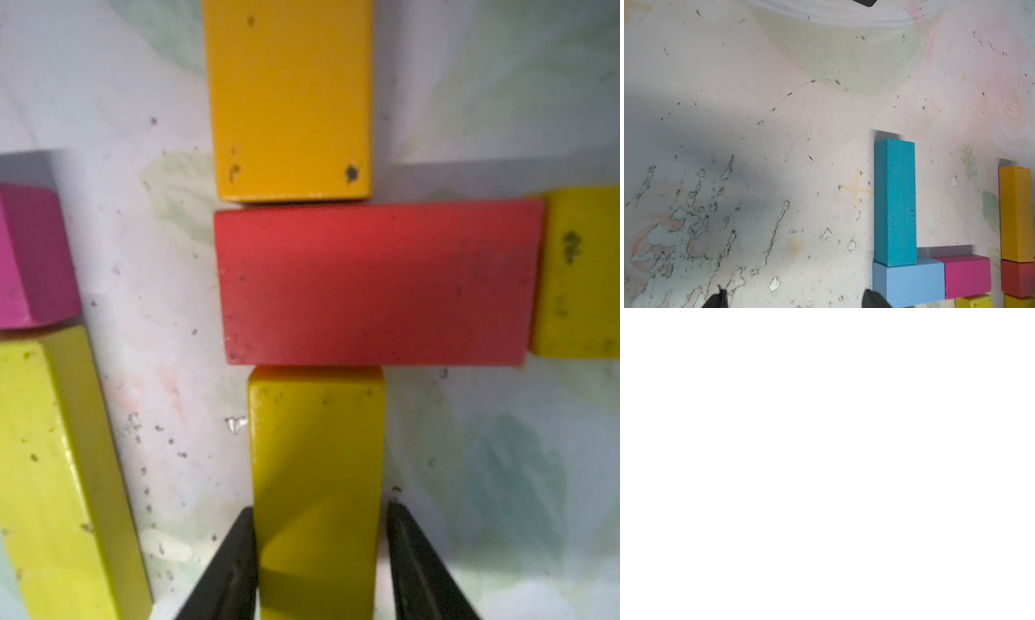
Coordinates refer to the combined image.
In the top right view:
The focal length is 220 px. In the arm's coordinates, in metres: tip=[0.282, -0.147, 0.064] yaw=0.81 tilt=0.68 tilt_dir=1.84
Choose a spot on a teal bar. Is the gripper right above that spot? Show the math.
Teal bar: at (895, 201)
Where the gripper would land: (764, 256)
Offset right in the picture ≈ 0.095 m
Offset up in the picture ≈ 0.031 m
Picture right, in the arm's axes = (cos(yaw), sin(yaw)) = (cos(0.81), sin(0.81)) = (0.689, 0.724)
Picture up, in the arm's axes = (-sin(yaw), cos(yaw)) = (-0.724, 0.689)
Move = offset right × picture right + offset up × picture up = 0.095 × (0.689, 0.724) + 0.031 × (-0.724, 0.689) = (0.043, 0.090) m
Target = tip + move = (0.282, -0.147) + (0.043, 0.090) = (0.325, -0.057) m
Length of the move = √(0.043² + 0.090²) = 0.100 m
Lined up (within 0.02 m)? 0.100 ≥ 0.02, so no
